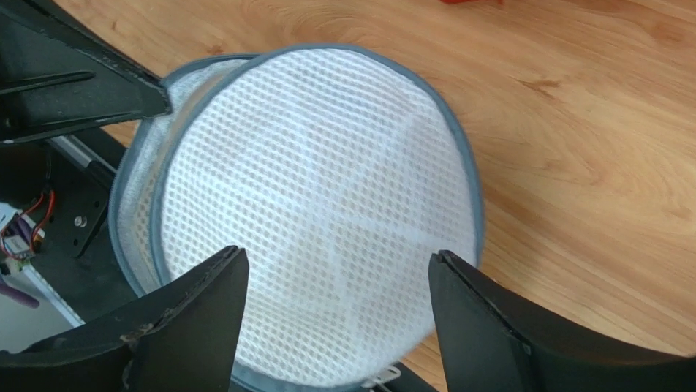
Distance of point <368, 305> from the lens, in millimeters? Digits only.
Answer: 209
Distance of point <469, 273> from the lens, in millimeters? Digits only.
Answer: 118
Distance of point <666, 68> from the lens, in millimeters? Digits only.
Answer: 287
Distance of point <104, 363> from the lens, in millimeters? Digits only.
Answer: 64
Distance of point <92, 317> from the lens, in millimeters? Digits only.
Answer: 403
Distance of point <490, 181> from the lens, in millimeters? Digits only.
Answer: 312
